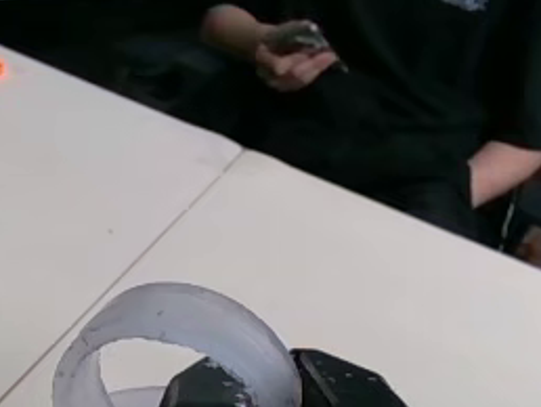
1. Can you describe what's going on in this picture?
A pale ring-shaped object sits near black gripper parts above a white tabletop, while a person in dark clothes sits across the table with a phone-like device in one hand.
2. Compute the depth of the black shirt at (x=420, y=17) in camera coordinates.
About 48.4 in.
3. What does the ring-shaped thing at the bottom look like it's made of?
It looks like it's made of pale, slightly translucent plastic.
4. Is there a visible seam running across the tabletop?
Yes, there is.
